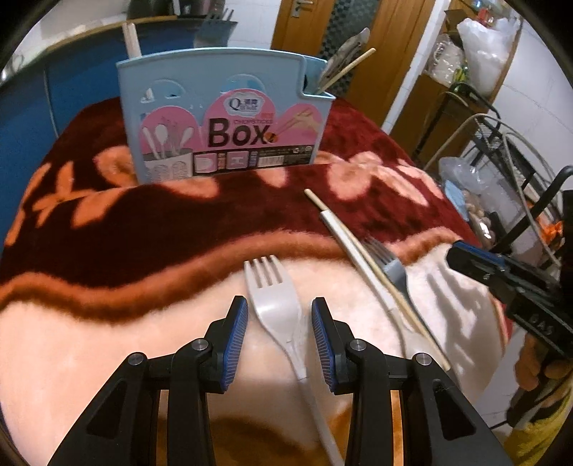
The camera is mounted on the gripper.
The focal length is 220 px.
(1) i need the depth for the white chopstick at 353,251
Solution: The depth is 151 mm.
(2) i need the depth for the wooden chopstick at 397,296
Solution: The depth is 142 mm.
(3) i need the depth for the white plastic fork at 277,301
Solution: The depth is 123 mm.
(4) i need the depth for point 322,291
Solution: The depth is 137 mm.
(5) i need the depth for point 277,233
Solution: The depth is 155 mm.
